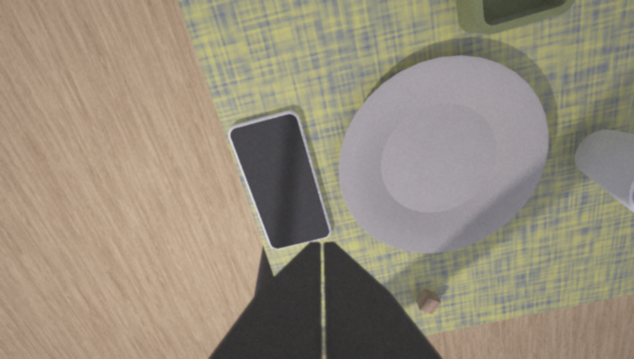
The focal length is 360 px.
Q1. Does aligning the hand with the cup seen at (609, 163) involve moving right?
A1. yes

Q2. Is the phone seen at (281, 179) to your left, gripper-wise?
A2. yes

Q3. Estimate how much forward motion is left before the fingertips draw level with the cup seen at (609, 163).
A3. around 0.205 metres

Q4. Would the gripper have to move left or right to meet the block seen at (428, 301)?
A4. right

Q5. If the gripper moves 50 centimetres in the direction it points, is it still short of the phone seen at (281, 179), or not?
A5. no

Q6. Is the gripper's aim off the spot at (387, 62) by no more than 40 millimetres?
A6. no

